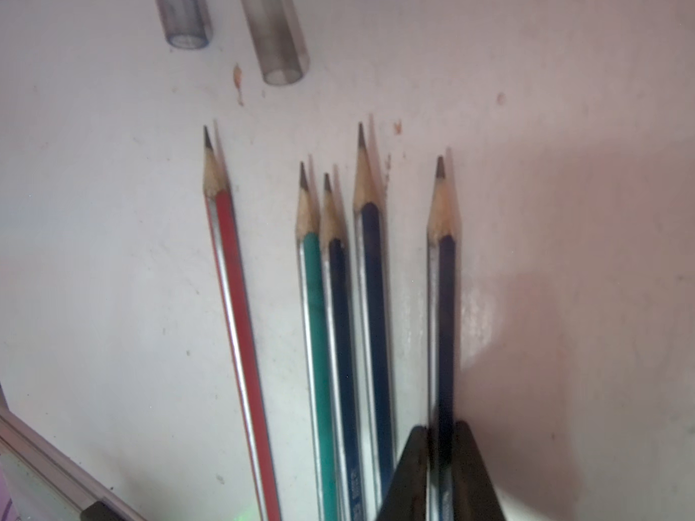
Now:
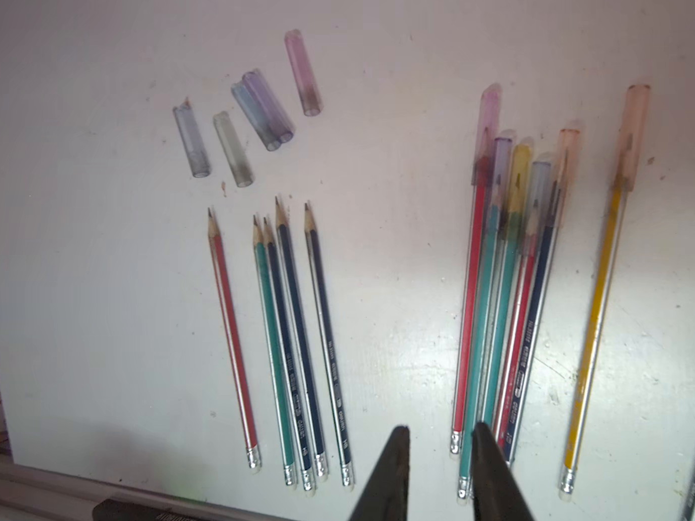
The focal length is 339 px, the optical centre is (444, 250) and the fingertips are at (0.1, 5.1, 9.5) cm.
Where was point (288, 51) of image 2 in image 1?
out of view
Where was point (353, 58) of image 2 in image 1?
out of view
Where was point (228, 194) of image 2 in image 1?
[246, 100]
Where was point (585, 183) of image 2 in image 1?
out of view
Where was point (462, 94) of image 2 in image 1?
out of view
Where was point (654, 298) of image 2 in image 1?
out of view
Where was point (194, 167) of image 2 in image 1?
[170, 22]
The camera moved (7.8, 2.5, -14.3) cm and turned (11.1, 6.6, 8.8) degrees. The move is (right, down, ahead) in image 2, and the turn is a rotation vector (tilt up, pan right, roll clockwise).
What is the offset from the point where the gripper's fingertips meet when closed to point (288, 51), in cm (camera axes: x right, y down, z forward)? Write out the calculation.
Match in image 1: out of view, so can't triangulate
Estimated depth ≈ 22.2 cm
Right of the camera ≈ -10.2 cm
Down from the camera ≈ -12.2 cm
Offset = (right, down, depth) − fingertips = (-10.2, -12.2, 22.2) − (0.1, 5.1, 9.5) = (-10.3, -17.3, 12.7) cm
Between the fingers? no
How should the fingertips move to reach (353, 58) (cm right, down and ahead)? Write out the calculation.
Match in image 1: out of view, so can't triangulate
Estimated depth ≈ 21.0 cm
Right of the camera ≈ -5.6 cm
Down from the camera ≈ -11.1 cm
Offset = (right, down, depth) − fingertips = (-5.6, -11.1, 21.0) − (0.1, 5.1, 9.5) = (-5.7, -16.2, 11.5) cm
Between the fingers? no
